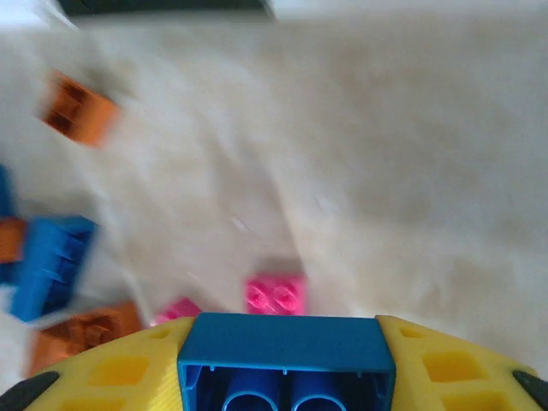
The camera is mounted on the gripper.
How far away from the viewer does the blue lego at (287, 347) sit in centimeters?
7.2 centimetres.
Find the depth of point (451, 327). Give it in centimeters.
17.9 centimetres.
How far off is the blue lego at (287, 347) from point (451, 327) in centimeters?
14.5 centimetres.
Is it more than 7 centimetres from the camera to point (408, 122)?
Yes.
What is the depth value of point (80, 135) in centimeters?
19.9 centimetres.
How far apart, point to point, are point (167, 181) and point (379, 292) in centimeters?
14.4 centimetres.
